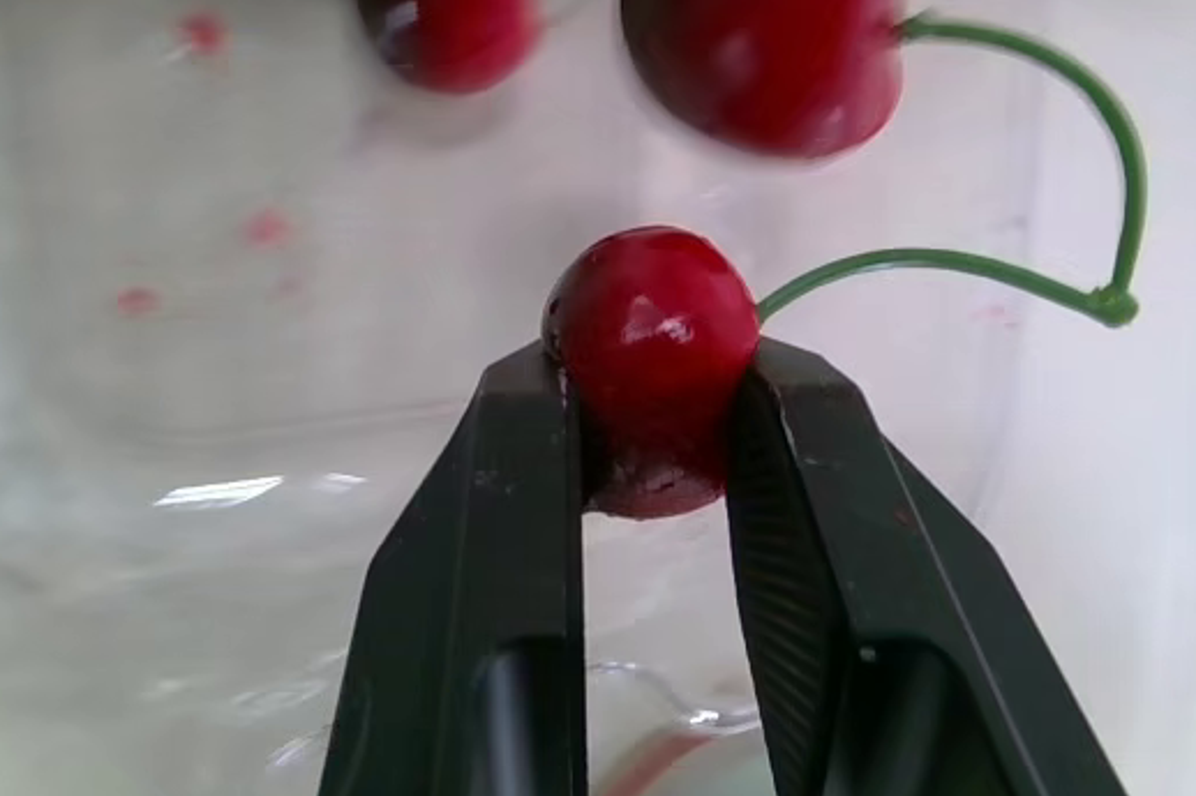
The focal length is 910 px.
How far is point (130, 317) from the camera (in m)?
0.150
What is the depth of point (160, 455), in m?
0.155
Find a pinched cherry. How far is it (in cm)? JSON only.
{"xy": [654, 344], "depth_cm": 8.3}
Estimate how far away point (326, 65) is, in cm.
15.2
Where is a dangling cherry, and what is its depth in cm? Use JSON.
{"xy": [765, 5], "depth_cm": 8.6}
